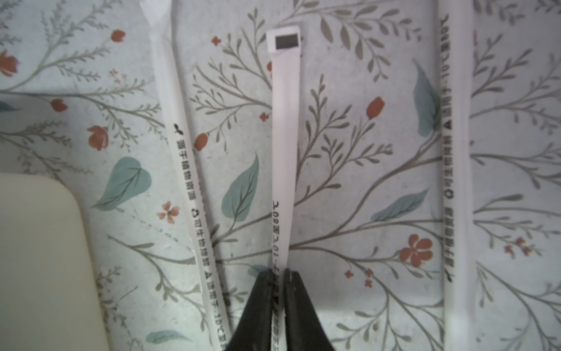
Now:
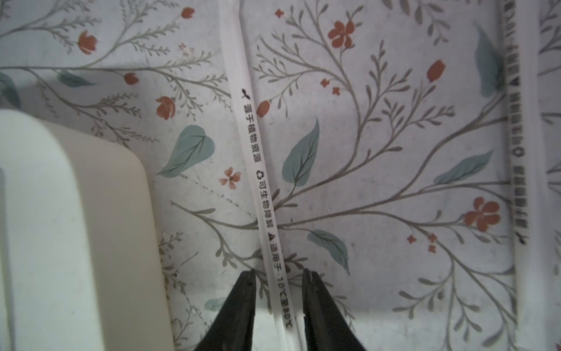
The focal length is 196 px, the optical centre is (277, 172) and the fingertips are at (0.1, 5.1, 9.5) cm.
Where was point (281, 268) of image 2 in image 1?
[218, 305]
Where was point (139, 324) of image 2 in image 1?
out of view
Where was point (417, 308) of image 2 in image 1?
[353, 339]
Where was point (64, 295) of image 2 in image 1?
out of view
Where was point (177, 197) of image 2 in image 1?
[114, 231]
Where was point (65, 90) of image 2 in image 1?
out of view
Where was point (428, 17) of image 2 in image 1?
[368, 53]
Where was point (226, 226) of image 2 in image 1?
[165, 261]
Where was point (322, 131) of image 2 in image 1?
[261, 166]
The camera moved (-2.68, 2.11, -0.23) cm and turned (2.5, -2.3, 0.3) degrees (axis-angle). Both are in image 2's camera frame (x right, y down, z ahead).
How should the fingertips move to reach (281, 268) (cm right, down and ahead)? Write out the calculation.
Match in image 1: (218, 305)
Lens distortion: small
Without the rotation = (218, 305) rotated by (-2.5, 2.3, -0.3) degrees = (226, 317)
Shift in x = 226 − 281 = -55 px
Pixels from centre = 226 − 277 = -51 px
Depth = (focal length × move right − pixels from centre × move ahead) ÷ shift = (196 × (-2.68) − (-51) × (-0.23)) ÷ (-55) = (-525.28 − 11.73) ÷ (-55) = -537.01 ÷ (-55) = 9.8 cm
Right of the camera ≈ 0.2 cm
Down from the camera ≈ 4.5 cm
Offset = (right, down, depth) − fingertips = (0.2, 4.5, 9.8) − (0.1, 5.1, 9.5) = (0.1, -0.6, 0.3) cm
If I closed now, would that point be between the fingertips? yes
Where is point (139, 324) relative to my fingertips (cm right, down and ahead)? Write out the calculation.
Match in image 1: out of view, so can't triangulate
Depth by eye ≈ 8.3 cm
Right of the camera ≈ -5.9 cm
Down from the camera ≈ 6.1 cm
Offset = (right, down, depth) − fingertips = (-5.9, 6.1, 8.3) − (0.1, 5.1, 9.5) = (-6.0, 1.0, -1.2) cm
If I closed now, would that point be between the fingertips? no
